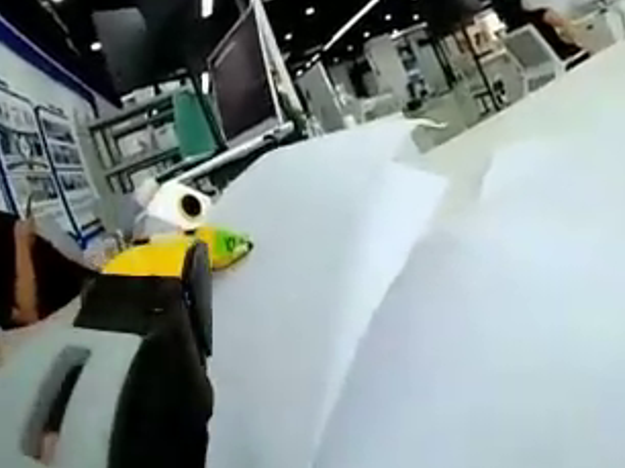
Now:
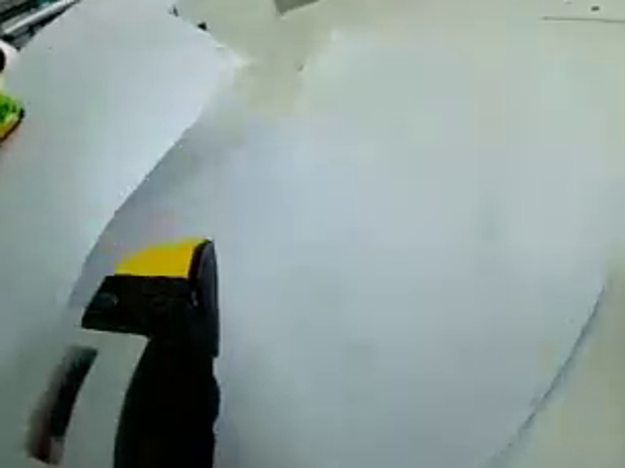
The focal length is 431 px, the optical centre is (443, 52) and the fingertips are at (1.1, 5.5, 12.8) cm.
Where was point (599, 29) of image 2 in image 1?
out of view
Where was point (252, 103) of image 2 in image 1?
[450, 222]
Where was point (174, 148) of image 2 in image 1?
[404, 268]
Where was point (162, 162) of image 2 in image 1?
[396, 281]
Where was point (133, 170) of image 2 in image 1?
[372, 290]
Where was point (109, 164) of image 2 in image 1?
[347, 286]
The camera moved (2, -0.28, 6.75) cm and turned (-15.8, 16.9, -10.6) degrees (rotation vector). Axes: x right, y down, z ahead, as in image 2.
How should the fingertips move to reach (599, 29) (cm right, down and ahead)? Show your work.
In image 1: out of view, so can't triangulate
Depth ≈ 32.7 cm
Right of the camera ≈ 12.4 cm
Down from the camera ≈ -1.8 cm
From the fingertips = (right, down, depth) − fingertips = (12.4, -1.8, 32.7) − (1.1, 5.5, 12.8) = (11.3, -7.3, 19.9) cm
Between the fingers? no
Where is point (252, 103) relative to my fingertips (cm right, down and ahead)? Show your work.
In image 1: (450, 222)
Lens distortion: too large to triangulate
Depth ≈ 31.5 cm
Right of the camera ≈ -15.1 cm
Down from the camera ≈ 4.0 cm
From the fingertips = (right, down, depth) − fingertips = (-15.1, 4.0, 31.5) − (1.1, 5.5, 12.8) = (-16.2, -1.5, 18.7) cm
Between the fingers? no
